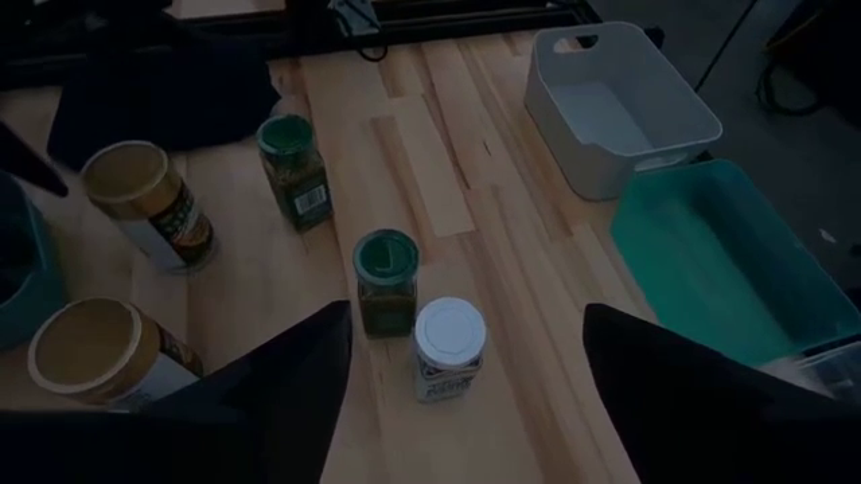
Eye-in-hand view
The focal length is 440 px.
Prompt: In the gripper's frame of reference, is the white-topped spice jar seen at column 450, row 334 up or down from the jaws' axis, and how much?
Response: down: 9.3 cm

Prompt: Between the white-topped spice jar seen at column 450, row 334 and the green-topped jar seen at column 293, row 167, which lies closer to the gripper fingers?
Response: the white-topped spice jar

